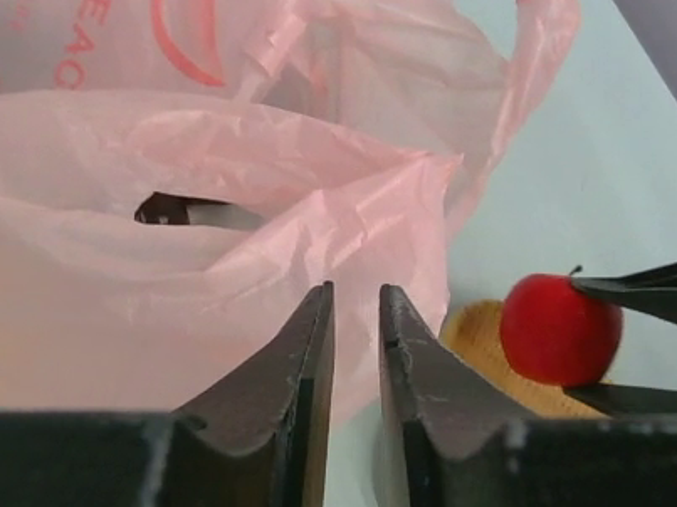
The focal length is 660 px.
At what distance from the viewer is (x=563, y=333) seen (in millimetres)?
394

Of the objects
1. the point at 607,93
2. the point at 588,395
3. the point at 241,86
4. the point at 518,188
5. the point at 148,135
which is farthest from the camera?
the point at 607,93

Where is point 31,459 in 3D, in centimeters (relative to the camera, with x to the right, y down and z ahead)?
(-1.6, 1.0, 3.4)

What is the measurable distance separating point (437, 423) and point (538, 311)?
345 mm

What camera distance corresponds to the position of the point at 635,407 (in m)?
0.38

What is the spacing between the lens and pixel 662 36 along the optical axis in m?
0.85

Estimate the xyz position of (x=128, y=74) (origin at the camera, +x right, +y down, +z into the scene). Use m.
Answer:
(-0.114, -0.098, 0.354)

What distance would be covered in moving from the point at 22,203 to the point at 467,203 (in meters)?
0.21

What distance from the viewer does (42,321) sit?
213 millimetres

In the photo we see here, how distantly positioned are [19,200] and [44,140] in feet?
0.09

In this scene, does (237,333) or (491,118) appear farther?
(491,118)

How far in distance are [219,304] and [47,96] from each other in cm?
11.4

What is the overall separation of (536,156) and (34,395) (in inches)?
20.32

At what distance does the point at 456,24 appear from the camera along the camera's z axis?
0.40m

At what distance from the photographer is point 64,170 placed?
0.23 meters

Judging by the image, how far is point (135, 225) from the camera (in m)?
0.21

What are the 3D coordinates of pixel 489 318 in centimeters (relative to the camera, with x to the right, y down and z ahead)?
(11.4, 4.7, 49.5)

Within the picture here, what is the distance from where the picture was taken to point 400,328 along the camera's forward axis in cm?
11.7

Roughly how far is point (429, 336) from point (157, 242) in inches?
4.73

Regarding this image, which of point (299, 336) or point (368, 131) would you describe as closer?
point (299, 336)

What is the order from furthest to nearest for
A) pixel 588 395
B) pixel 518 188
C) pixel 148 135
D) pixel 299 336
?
1. pixel 518 188
2. pixel 588 395
3. pixel 148 135
4. pixel 299 336

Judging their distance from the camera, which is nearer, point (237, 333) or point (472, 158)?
point (237, 333)

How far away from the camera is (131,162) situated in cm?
24.0
